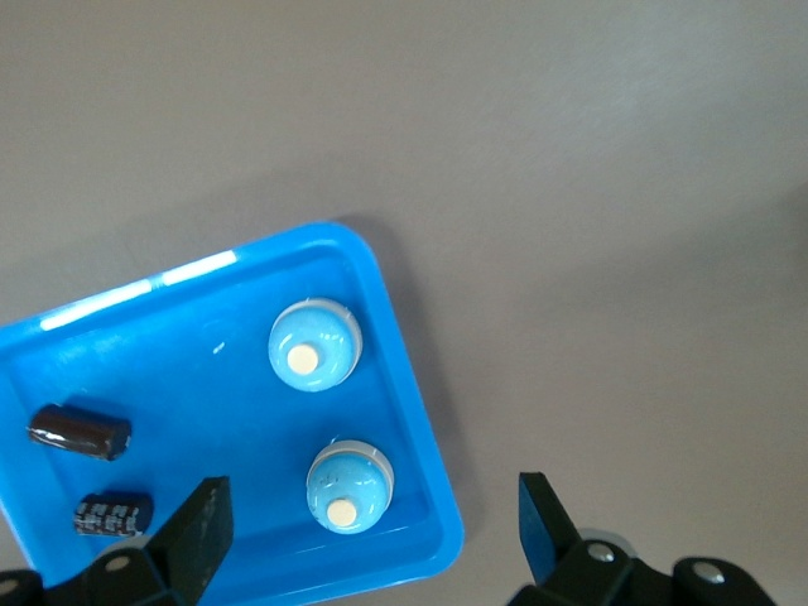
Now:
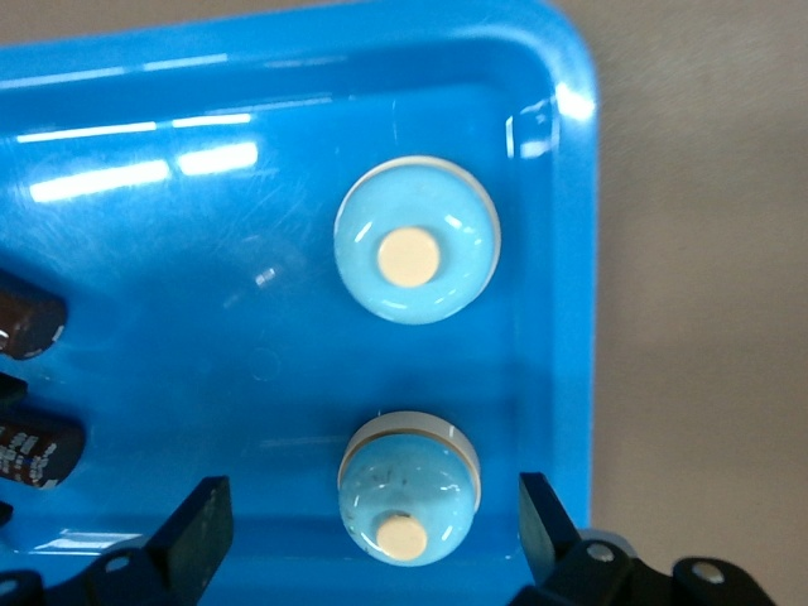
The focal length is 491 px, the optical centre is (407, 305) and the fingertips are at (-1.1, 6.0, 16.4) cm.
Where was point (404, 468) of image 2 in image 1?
[336, 472]
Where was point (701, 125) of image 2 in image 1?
[449, 250]
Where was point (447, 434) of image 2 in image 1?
[361, 449]
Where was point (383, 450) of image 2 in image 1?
[325, 466]
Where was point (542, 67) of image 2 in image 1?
[343, 254]
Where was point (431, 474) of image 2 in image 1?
[354, 473]
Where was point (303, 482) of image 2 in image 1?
[290, 502]
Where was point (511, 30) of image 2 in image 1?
[324, 240]
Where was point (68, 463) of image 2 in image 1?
[147, 518]
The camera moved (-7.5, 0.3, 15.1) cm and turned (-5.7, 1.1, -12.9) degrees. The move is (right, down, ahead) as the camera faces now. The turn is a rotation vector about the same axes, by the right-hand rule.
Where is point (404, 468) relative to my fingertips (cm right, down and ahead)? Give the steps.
In image 1: (336, 472)
Lens distortion: small
Corrected for the turn = (336, 472) rotated by (5.7, -1.1, 12.9) degrees = (299, 400)
Shift in x = 299 − 404 = -105 px
Pixels from centre = 299 − 407 = -108 px
Depth = (focal length × move right − pixels from centre × move ahead) ÷ shift = (491 × (-7.5) − (-108) × 15.1) ÷ (-105) = (-3682.5 − (-1630.8)) ÷ (-105) = -2051.7 ÷ (-105) = 19.5 cm
Right of the camera = (x − centre x) × depth ÷ focal length = (404 − 407) × 19.5 ÷ 491 = -0.1 cm
Down from the camera = (y − centre y) × depth ÷ focal length = (468 − 305) × 19.5 ÷ 491 = 6.5 cm
Offset = (right, down, depth) − fingertips = (-0.1, 6.5, 19.5) − (-1.1, 6.0, 16.4) = (1.0, 0.5, 3.1) cm
Between the fingers? no
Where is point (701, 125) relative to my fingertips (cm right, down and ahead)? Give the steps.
In image 1: (449, 250)
Lens distortion: small
Corrected for the turn = (449, 250) rotated by (5.7, -1.1, 12.9) degrees = (457, 210)
Shift in x = 457 − 701 = -244 px
Pixels from centre = 457 − 407 = 50 px
Depth = (focal length × move right − pixels from centre × move ahead) ÷ shift = (491 × (-7.5) − 50 × 15.1) ÷ (-244) = (-3682.5 − 755) ÷ (-244) = -4437.5 ÷ (-244) = 18.2 cm
Right of the camera ≈ 11.1 cm
Down from the camera ≈ -6.8 cm
Offset = (right, down, depth) − fingertips = (11.1, -6.8, 18.2) − (-1.1, 6.0, 16.4) = (12.2, -12.8, 1.8) cm
Between the fingers? no
